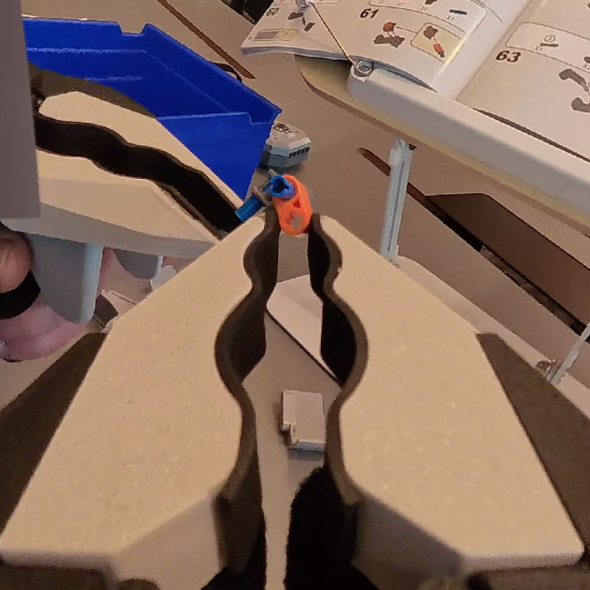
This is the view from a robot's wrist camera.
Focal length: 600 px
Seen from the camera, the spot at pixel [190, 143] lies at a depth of 42 centimetres.
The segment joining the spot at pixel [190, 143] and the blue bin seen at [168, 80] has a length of 17 centimetres.
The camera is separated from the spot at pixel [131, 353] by 9 centimetres.
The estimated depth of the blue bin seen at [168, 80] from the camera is 56 centimetres.
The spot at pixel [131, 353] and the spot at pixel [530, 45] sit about 30 centimetres from each other.
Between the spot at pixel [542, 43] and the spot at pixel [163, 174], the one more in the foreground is the spot at pixel [163, 174].
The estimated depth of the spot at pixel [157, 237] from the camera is 16 centimetres.
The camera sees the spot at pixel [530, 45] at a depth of 31 centimetres.
